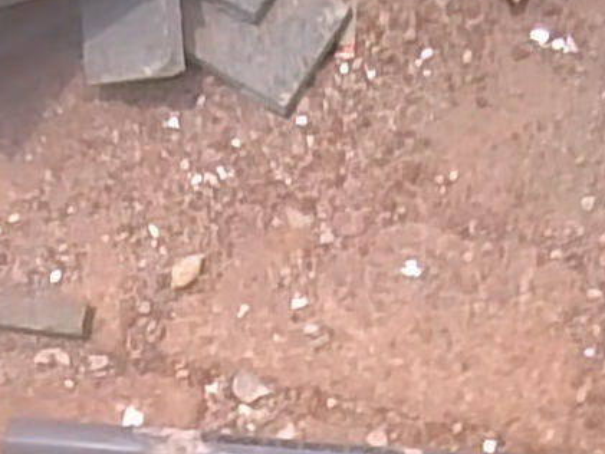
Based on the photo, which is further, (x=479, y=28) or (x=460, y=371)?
(x=479, y=28)

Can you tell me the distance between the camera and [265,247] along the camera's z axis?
514 mm

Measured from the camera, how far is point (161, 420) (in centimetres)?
49.5

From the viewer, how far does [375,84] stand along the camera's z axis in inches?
21.06

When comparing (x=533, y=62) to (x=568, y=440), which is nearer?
(x=568, y=440)

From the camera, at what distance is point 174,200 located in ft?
1.70

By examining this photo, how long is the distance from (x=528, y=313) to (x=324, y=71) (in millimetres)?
166

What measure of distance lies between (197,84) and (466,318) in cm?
18.6

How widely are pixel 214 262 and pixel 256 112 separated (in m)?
0.08

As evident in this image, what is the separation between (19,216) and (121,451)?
0.450 ft

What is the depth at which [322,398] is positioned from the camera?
1.622 feet

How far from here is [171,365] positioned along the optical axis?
501 millimetres

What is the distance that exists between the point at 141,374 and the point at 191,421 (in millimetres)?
34

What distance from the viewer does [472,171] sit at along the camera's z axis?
52.4 centimetres

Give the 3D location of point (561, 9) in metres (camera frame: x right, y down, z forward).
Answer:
(0.143, -0.121, 0.549)

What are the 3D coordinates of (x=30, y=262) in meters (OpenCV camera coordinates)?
(-0.137, 0.018, 0.515)

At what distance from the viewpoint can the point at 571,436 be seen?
0.48 meters

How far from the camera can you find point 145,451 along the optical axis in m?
0.47

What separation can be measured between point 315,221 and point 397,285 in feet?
0.17

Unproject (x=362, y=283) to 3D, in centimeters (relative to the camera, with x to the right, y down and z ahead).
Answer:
(3.1, 2.9, 50.7)
